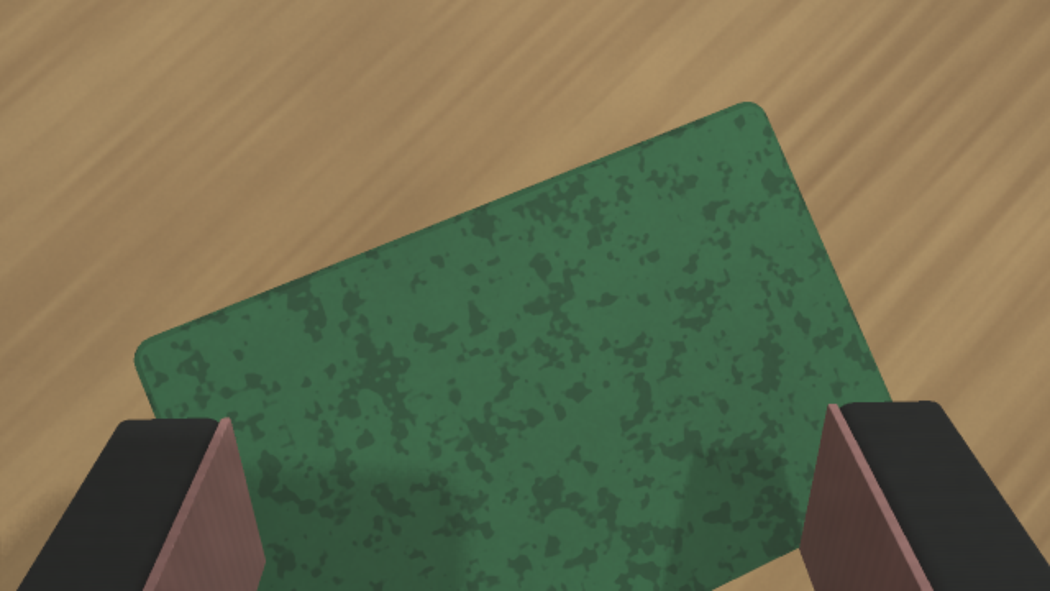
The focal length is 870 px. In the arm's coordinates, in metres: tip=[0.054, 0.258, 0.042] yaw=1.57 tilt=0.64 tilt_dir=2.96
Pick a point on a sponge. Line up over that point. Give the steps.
Sponge: pixel (543, 383)
Spot straight below the gripper: (510, 467)
Error right in the picture ≈ 0.005 m
Error up in the picture ≈ 0.012 m
Picture right, in the arm's axes = (cos(yaw), sin(yaw)) = (cos(1.57), sin(1.57)) = (0.001, 1.000)
Picture up, in the arm's axes = (-sin(yaw), cos(yaw)) = (-1.000, 0.001)
Move = error right × picture right + error up × picture up = 0.005 × (0.001, 1.000) + 0.012 × (-1.000, 0.001) = (-0.012, 0.005) m
New position = tip + move = (0.054, 0.258) + (-0.012, 0.005) = (0.042, 0.263) m
Length of the move = √((-0.012)² + 0.005²) = 0.013 m
Lined up already (within 0.02 m)? 0.013 < 0.02, so yes
